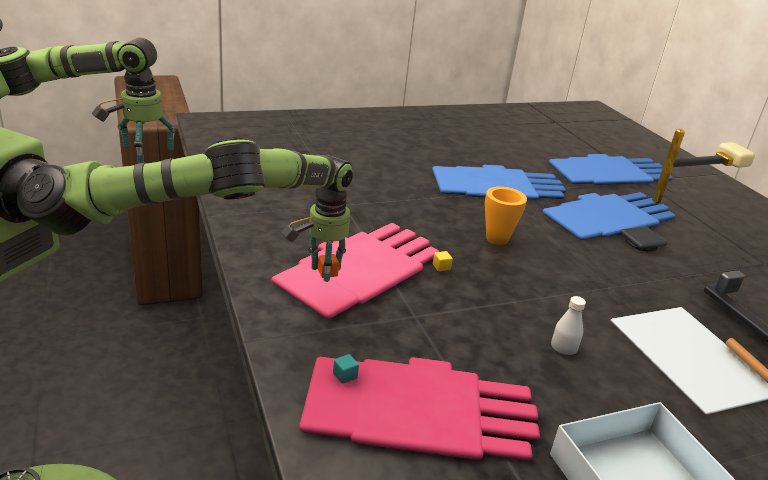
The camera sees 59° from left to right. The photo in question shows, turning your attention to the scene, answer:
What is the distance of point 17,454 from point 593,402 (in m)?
1.798

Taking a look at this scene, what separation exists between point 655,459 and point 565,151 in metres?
1.499

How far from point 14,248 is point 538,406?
3.327 ft

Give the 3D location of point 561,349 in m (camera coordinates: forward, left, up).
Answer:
(1.482, -0.391, -0.241)

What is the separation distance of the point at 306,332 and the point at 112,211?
0.524 meters

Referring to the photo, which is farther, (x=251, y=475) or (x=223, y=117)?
(x=223, y=117)

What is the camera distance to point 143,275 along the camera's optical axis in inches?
108.47

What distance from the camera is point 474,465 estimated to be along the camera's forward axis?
1.195 metres

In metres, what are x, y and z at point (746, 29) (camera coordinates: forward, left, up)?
(2.430, -1.310, 0.760)

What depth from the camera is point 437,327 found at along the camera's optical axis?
1527 millimetres

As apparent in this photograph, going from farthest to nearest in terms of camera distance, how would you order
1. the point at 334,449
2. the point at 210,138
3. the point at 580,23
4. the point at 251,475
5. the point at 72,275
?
the point at 580,23, the point at 72,275, the point at 210,138, the point at 251,475, the point at 334,449

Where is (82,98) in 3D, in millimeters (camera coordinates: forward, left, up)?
(3169, 1420, 666)

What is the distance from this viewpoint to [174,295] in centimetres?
285.6

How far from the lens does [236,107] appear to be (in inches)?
135.91

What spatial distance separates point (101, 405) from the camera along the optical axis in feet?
7.690

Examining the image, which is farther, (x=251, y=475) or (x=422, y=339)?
(x=251, y=475)

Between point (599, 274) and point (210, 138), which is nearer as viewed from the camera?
point (599, 274)

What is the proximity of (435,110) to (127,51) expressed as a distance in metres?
1.573

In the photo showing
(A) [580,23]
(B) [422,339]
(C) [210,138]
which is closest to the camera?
(B) [422,339]

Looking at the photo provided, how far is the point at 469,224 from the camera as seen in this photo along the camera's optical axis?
1963 mm

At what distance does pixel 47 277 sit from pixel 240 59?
1361 millimetres

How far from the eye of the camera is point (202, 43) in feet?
10.601

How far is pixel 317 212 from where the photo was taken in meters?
1.373
